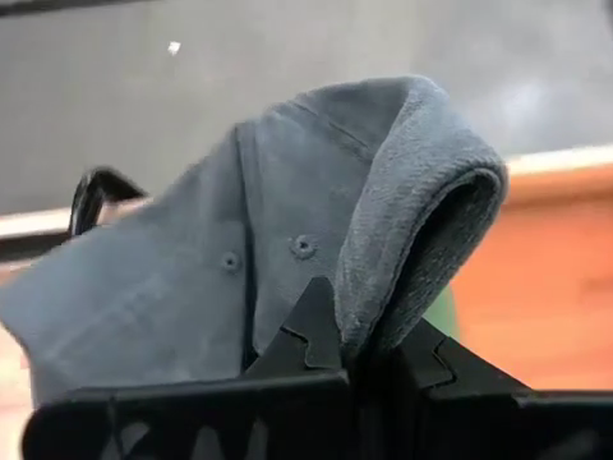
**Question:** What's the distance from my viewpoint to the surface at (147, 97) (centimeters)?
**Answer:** 151.5 cm

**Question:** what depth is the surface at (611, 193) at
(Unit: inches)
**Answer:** 13.5 in

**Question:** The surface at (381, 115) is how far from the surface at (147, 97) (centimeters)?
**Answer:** 157.3 cm

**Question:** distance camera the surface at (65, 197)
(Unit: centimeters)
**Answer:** 141.5 cm

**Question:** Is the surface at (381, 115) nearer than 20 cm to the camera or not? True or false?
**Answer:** true

